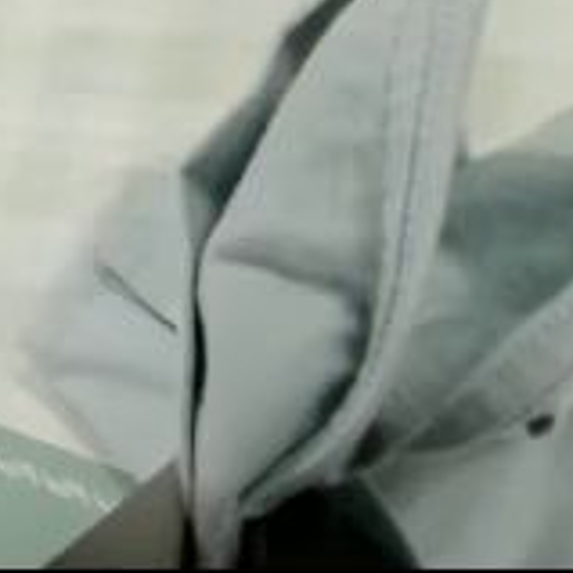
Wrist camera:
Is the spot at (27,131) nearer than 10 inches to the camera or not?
No.

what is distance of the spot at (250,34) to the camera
17.7 inches.

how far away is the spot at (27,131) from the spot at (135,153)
3.2 inches.

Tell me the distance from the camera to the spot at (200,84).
17.9 inches.

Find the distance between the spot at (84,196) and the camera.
18.3 inches.

